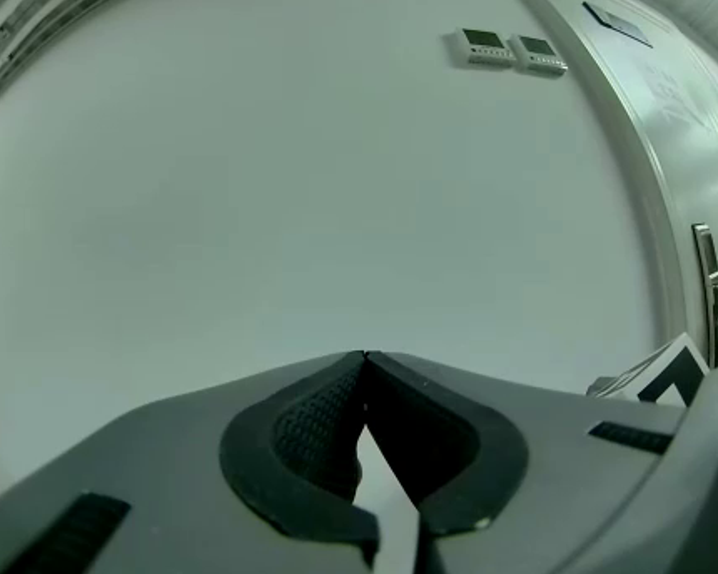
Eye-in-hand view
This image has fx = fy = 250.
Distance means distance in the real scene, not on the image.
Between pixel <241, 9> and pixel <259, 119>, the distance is 37 cm.
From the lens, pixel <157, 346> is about 26 cm away.
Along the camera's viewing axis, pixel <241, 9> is 30 cm out.
